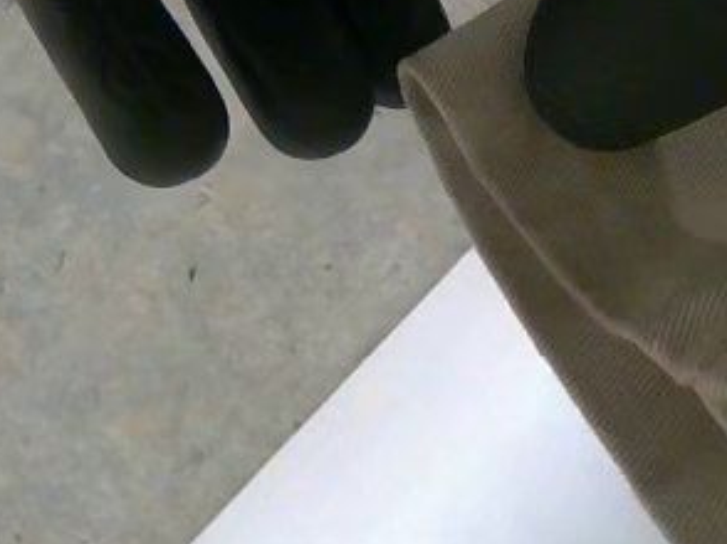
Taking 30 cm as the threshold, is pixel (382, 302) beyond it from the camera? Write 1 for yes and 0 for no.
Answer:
1
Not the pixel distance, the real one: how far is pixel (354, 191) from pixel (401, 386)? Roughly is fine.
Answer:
11 cm
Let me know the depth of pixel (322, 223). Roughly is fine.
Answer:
53 cm
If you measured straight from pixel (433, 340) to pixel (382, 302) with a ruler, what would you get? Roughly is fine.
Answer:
6 cm
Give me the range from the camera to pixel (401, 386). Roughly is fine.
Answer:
48 cm
